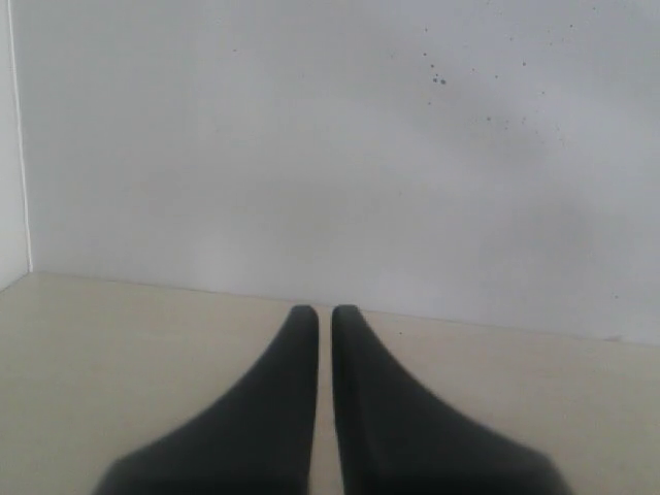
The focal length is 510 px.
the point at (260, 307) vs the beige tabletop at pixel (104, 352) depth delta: 13.9cm
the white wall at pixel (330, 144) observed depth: 60.9cm
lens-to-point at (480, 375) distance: 61.5cm
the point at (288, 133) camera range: 60.6cm
